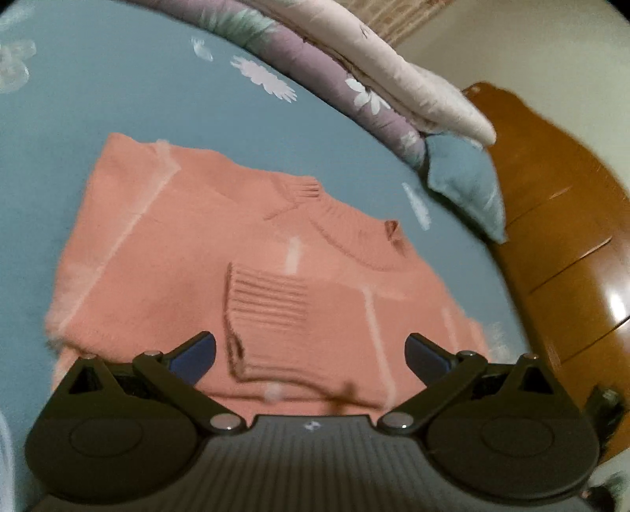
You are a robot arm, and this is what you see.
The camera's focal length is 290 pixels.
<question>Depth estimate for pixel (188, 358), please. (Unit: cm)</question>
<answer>10.5</answer>
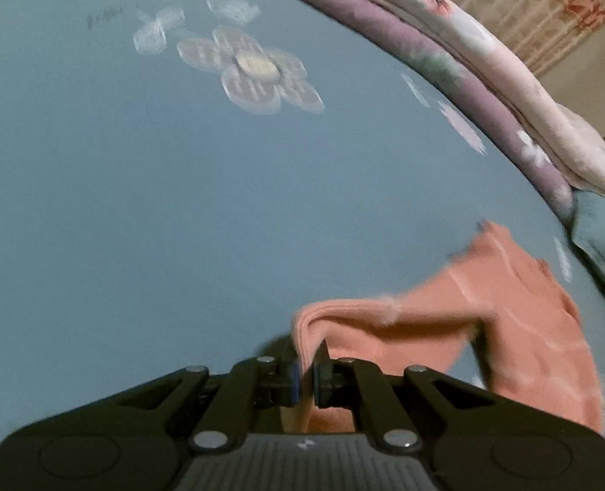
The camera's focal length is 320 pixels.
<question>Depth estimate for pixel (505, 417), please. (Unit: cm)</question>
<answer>5.7</answer>
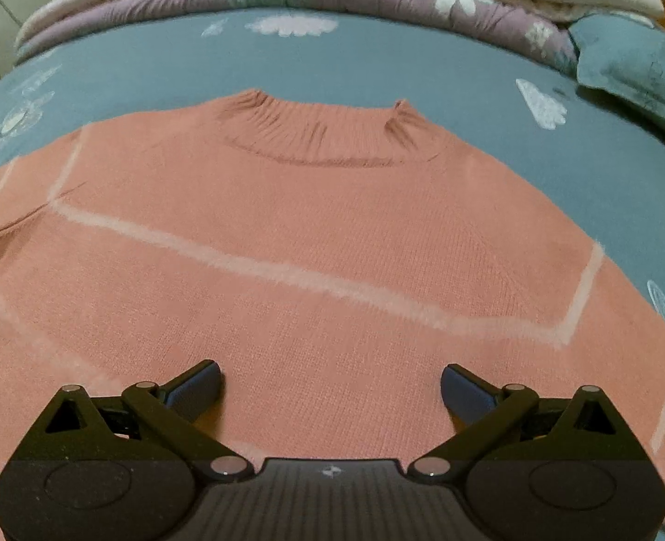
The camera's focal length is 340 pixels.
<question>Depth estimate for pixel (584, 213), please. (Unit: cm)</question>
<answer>22.8</answer>
